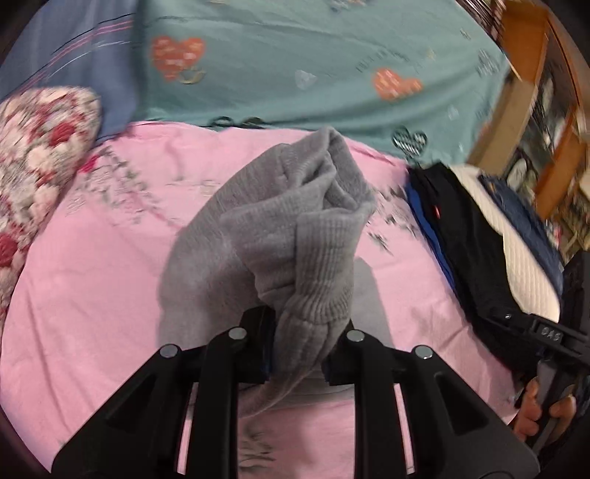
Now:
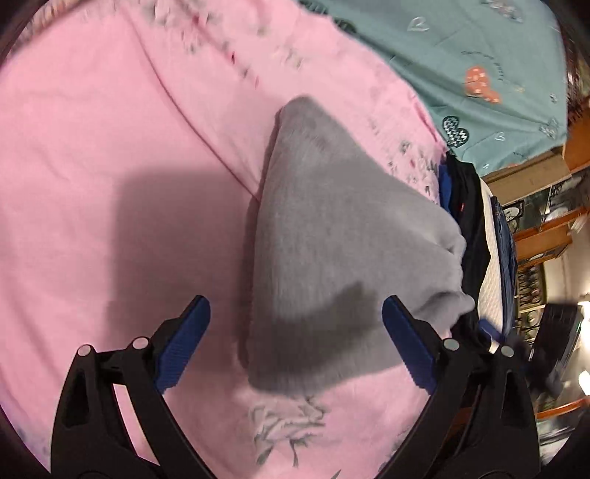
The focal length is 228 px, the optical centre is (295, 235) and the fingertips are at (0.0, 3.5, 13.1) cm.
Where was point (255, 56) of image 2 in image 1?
[178, 204]
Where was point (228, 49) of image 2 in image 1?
[157, 211]
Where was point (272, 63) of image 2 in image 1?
[191, 204]
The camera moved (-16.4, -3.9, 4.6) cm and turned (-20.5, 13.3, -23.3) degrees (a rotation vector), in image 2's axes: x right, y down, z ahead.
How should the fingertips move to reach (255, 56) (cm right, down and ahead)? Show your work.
Match in image 1: (178, 204)
Lens distortion: too large to triangulate
Estimated depth ≈ 20.1 cm
Right of the camera ≈ -4.6 cm
Down from the camera ≈ -20.9 cm
From the fingertips = (right, down, depth) - fingertips = (-4.6, -20.9, 20.1) - (0.0, 3.5, 13.1) = (-4.6, -24.4, 7.0) cm
If I closed now, would that point be between the fingertips? no
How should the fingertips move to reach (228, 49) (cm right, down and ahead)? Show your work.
Match in image 1: (157, 211)
Lens distortion: too large to triangulate
Estimated depth ≈ 17.6 cm
Right of the camera ≈ -7.3 cm
Down from the camera ≈ -20.0 cm
From the fingertips = (right, down, depth) - fingertips = (-7.3, -20.0, 17.6) - (0.0, 3.5, 13.1) = (-7.3, -23.5, 4.5) cm
If I closed now, would that point be between the fingertips? no
